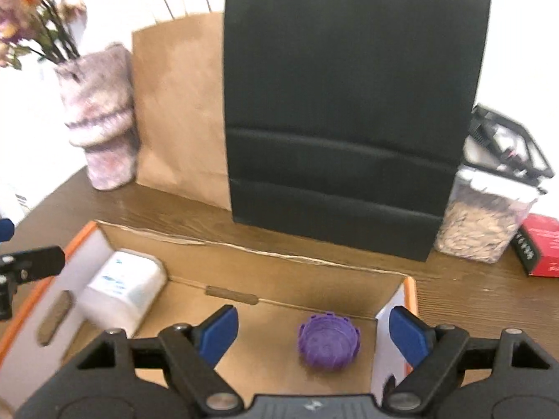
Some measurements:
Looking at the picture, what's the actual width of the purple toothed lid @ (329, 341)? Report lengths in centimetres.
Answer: 5.3 centimetres
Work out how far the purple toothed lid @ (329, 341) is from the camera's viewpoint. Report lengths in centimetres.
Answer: 25.0 centimetres
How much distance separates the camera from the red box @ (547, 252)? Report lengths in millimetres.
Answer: 316 millimetres
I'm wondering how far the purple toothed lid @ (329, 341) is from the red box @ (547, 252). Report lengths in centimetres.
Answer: 30.4 centimetres
